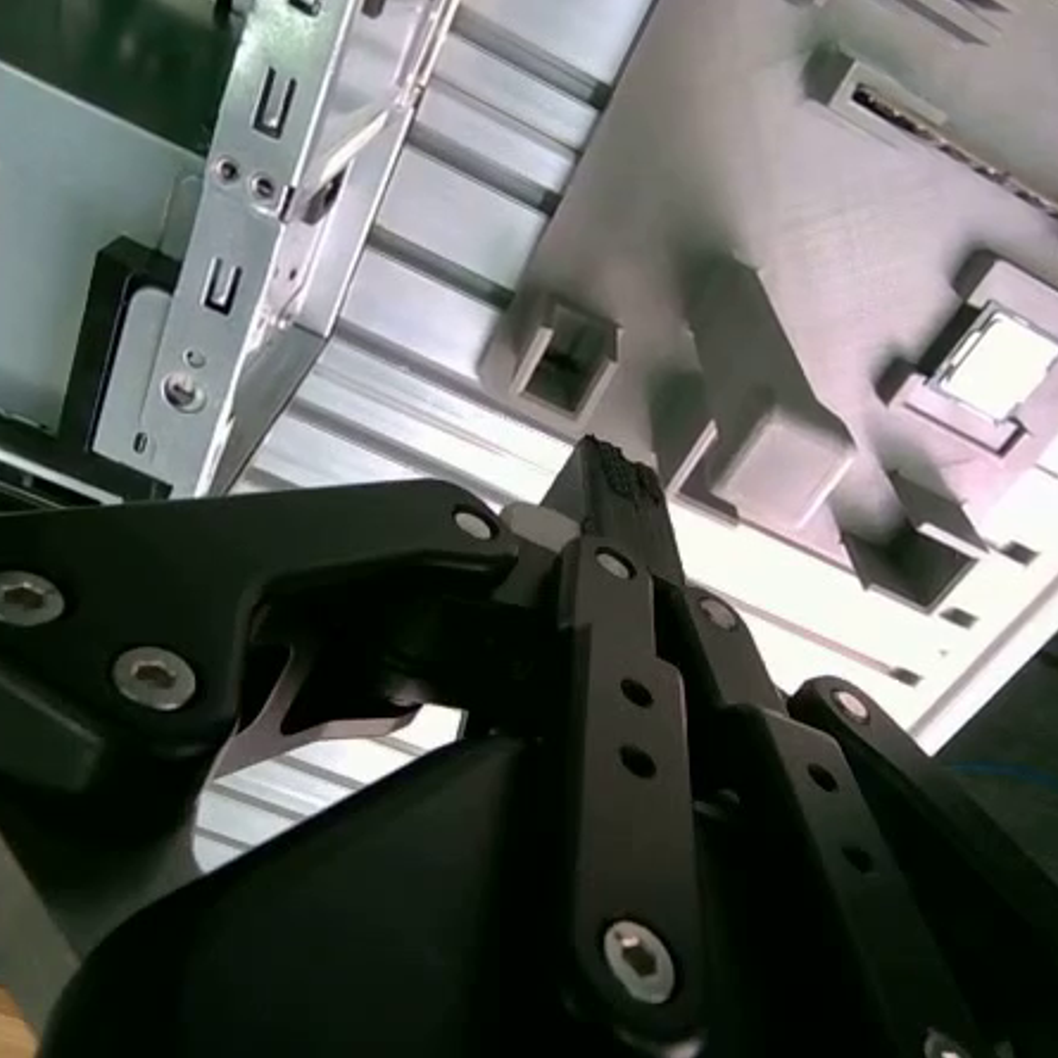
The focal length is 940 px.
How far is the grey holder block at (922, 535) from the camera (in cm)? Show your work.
Actual size ≈ 4.7 cm
Edges: (878, 591), (951, 500)
Apparent size = √((951 − 878)² + (591 − 500)²) = 117 px
Depth = focal length × actual size ÷ apparent size = 940 × 4.7 ÷ 117 = 37.8 cm
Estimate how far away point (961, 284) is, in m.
0.343
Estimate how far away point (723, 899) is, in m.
0.083
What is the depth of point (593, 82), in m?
0.319
